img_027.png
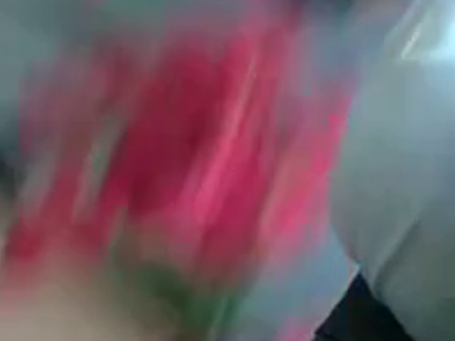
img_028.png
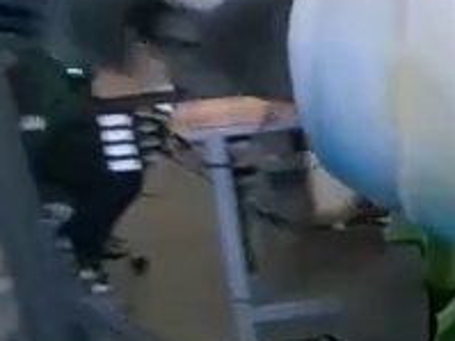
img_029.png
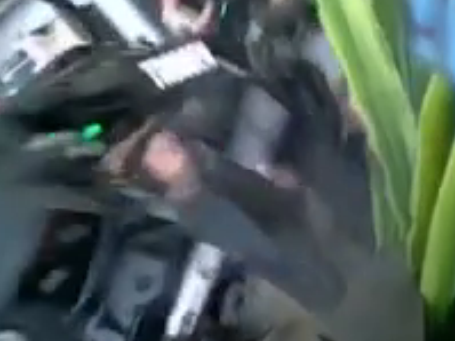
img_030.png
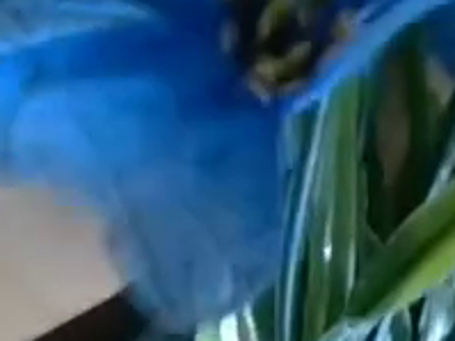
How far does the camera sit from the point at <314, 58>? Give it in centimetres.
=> 8.1 centimeters
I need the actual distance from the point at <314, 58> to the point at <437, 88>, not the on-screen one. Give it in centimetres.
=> 2.3 centimeters
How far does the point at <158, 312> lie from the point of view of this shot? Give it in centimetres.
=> 8.5 centimeters
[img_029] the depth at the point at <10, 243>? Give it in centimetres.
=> 26.0 centimeters
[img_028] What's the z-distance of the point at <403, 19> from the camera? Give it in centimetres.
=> 8.1 centimeters
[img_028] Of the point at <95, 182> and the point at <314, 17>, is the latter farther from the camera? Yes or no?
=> No
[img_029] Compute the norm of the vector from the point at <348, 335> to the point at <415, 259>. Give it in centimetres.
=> 2.2 centimeters
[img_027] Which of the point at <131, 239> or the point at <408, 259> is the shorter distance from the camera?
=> The point at <408, 259>
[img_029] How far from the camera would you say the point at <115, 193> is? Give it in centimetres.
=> 28.2 centimeters
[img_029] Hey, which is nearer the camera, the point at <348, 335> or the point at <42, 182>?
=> The point at <348, 335>
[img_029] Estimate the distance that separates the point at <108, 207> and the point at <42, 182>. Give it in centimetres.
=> 2.5 centimeters
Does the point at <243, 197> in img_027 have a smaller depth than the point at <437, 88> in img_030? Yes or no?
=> No
